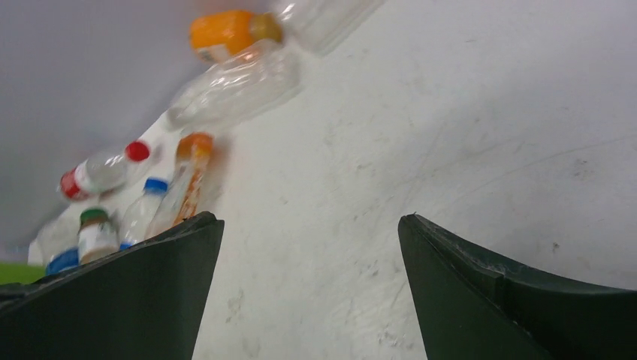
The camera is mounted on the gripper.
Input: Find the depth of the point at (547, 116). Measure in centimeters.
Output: 23.7 centimeters
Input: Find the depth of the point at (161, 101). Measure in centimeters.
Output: 53.9 centimeters
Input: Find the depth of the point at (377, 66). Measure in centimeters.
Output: 33.1 centimeters
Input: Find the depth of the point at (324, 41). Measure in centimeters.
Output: 38.2 centimeters
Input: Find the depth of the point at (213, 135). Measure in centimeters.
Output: 45.6 centimeters
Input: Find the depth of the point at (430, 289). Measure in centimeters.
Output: 11.1 centimeters
